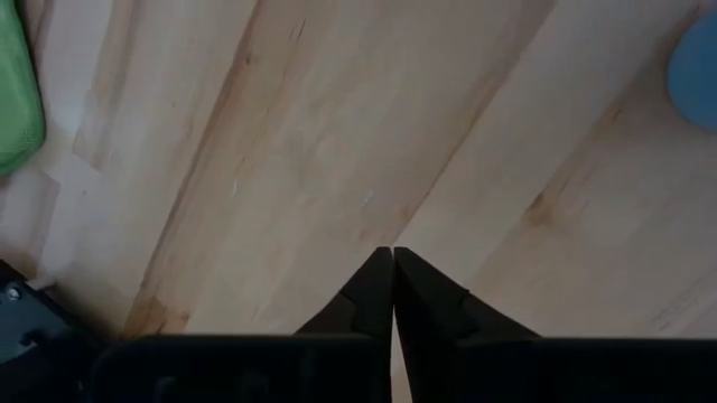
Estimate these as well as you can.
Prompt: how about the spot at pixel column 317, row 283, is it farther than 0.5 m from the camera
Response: Nope

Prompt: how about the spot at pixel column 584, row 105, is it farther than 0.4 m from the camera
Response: Nope

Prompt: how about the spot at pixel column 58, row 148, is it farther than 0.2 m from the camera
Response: Yep

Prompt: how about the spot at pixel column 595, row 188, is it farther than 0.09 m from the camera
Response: Yep

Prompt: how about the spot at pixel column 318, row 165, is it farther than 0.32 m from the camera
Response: Nope

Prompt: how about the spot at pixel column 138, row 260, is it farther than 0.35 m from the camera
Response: Nope

